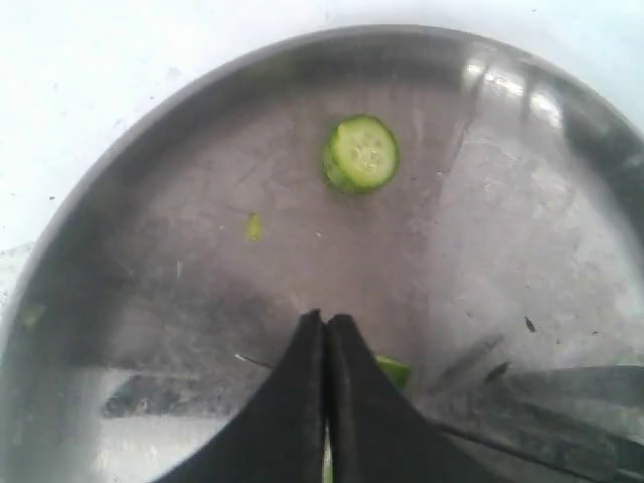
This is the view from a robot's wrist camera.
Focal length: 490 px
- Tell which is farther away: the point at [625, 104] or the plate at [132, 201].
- the point at [625, 104]
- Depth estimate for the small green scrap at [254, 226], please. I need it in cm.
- 17 centimeters
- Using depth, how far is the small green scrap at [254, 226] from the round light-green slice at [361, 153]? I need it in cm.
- 4 centimeters
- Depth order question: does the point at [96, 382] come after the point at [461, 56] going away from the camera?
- nope
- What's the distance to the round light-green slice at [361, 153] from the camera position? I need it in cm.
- 17 centimeters
